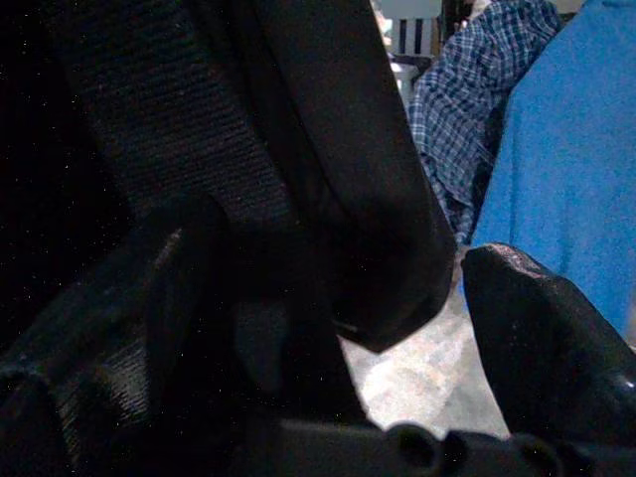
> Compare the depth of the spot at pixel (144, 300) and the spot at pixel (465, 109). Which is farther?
the spot at pixel (465, 109)
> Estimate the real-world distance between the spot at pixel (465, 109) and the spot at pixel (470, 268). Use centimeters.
51.4 centimetres
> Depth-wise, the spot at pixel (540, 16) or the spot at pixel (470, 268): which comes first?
the spot at pixel (470, 268)
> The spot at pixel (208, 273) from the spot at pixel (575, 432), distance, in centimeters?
7.5 centimetres
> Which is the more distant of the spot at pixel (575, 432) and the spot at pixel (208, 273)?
the spot at pixel (208, 273)
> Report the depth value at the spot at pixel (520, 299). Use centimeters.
7.8 centimetres
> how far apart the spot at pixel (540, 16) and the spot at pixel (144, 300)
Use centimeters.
64.0 centimetres
